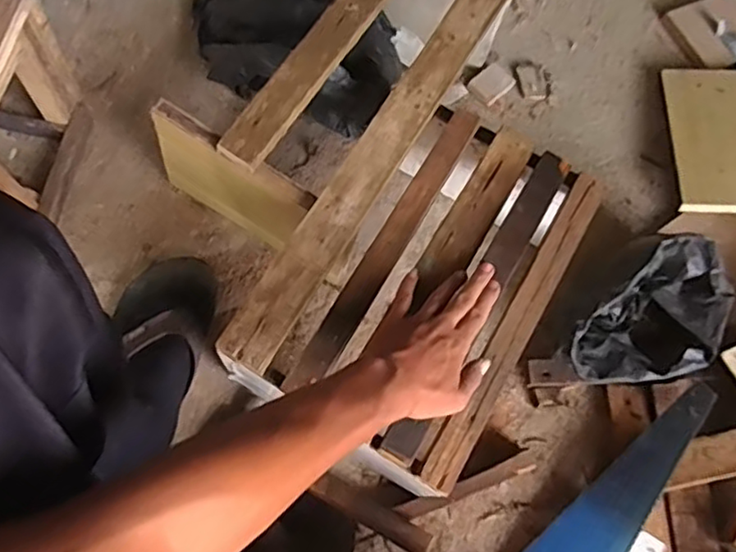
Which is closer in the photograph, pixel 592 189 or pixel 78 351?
pixel 78 351

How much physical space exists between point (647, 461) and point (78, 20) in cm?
93.2

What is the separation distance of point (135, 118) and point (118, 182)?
97 millimetres

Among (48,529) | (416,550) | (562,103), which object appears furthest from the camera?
(562,103)

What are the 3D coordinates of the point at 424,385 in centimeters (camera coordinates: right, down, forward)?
(4.5, 8.9, 53.8)

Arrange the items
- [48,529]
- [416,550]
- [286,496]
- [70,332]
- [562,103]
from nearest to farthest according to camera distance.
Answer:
[48,529]
[70,332]
[286,496]
[416,550]
[562,103]

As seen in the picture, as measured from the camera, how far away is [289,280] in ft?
2.055

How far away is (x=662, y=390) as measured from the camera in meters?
0.767

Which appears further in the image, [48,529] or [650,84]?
[650,84]

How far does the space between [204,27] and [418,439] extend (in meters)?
0.627

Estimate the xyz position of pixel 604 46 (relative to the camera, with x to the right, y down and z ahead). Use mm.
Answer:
(346, -338, 954)

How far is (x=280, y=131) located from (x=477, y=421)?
35.3cm

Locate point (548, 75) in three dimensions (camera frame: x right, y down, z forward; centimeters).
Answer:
(25.7, -28.7, 92.8)

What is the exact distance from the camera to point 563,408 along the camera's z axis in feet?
2.578

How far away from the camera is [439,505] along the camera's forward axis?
0.706 m

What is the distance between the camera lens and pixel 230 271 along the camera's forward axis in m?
0.798

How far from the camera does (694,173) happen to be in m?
0.861

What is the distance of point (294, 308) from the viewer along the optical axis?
0.621 meters

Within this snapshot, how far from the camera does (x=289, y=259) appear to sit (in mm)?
632

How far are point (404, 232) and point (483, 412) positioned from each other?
0.626ft

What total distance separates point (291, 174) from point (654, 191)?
0.484 metres

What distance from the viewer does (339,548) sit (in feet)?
2.300

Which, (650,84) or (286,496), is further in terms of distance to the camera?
(650,84)
